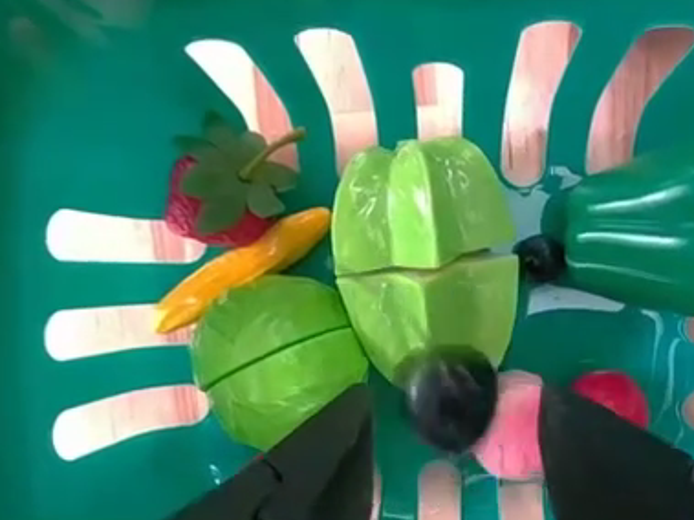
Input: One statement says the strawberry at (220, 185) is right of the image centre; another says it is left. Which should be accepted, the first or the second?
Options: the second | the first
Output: the second
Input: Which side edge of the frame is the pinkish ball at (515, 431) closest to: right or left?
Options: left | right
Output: right
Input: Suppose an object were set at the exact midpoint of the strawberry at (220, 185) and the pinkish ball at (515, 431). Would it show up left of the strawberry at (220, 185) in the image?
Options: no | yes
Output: no
